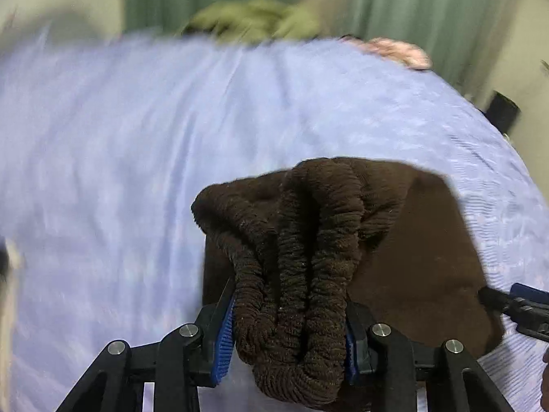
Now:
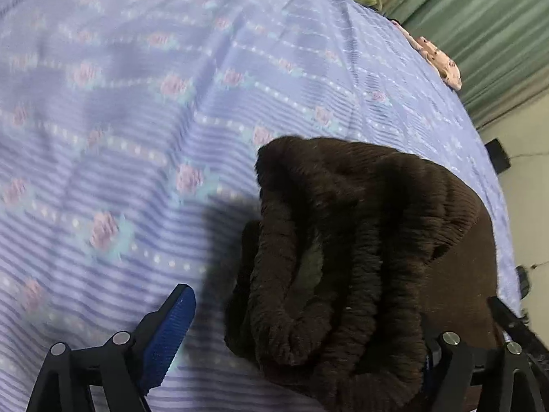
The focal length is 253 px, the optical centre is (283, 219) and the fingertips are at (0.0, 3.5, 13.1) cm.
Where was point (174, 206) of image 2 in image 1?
[175, 262]
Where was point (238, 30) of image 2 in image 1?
[194, 125]
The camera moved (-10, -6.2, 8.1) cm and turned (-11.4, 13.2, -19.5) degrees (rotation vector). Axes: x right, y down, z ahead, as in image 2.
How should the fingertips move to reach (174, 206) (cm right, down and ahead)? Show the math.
Match in image 1: (175, 262)
Lens distortion: too large to triangulate
Estimated depth ≈ 12.8 cm
Right of the camera ≈ -5.9 cm
Down from the camera ≈ -0.7 cm
From the fingertips = (right, down, depth) - fingertips = (-5.9, -0.7, 12.8) - (0.0, 3.5, 13.1) = (-5.9, -4.2, -0.3) cm
If I closed now, would that point be between the fingertips? no
